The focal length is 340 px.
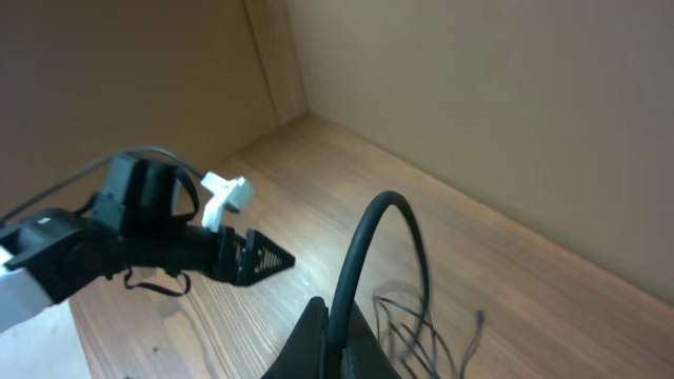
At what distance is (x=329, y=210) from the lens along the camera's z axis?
2.665 ft

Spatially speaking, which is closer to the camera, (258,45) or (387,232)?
(387,232)

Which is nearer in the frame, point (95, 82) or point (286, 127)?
point (95, 82)

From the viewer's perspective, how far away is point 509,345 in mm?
554

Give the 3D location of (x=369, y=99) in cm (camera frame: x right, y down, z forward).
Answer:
(9.0, -22.5, 86.2)

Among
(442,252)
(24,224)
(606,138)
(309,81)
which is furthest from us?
(309,81)

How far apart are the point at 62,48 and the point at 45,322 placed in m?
0.559

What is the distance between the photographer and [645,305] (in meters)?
0.567

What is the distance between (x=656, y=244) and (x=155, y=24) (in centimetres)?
101.7

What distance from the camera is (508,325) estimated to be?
22.65 inches

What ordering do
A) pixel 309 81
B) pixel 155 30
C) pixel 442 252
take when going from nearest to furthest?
pixel 442 252
pixel 155 30
pixel 309 81

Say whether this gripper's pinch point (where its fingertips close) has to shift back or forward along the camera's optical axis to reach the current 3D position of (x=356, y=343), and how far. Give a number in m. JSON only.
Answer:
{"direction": "back", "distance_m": 0.029}

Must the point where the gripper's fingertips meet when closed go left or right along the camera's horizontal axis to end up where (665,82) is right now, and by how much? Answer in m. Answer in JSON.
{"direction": "right", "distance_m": 0.407}

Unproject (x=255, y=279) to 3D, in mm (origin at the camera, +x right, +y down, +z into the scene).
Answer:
(-92, 108, 404)

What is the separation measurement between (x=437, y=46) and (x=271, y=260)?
48.5cm

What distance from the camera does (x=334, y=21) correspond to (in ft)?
2.593

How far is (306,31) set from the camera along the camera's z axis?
0.886 m

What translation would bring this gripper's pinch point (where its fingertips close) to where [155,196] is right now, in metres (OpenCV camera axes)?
(-0.192, -0.026, 0.271)

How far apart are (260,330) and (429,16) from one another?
2.116 feet

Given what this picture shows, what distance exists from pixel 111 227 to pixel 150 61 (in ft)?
1.835

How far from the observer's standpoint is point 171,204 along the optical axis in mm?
382

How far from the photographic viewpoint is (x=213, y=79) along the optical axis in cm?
87.2

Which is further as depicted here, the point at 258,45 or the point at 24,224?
the point at 258,45

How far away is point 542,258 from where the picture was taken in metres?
0.650

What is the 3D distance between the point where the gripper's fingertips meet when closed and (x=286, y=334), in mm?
579

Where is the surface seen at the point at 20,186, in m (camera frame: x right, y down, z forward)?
(-0.663, -0.004, 0.717)

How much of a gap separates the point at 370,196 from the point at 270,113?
0.428 metres
